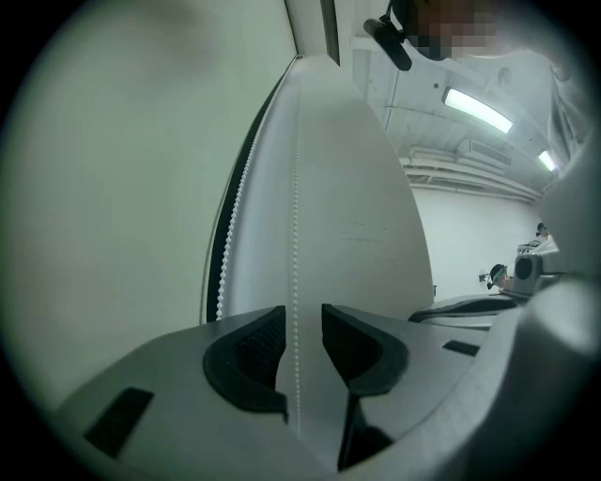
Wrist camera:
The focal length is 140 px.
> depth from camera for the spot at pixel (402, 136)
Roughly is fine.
about 128 cm
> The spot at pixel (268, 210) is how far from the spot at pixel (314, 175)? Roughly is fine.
about 7 cm
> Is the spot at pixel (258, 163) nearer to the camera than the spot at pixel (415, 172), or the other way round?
the spot at pixel (258, 163)
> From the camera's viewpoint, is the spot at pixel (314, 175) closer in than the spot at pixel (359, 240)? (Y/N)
N
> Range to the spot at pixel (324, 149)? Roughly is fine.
about 18 cm
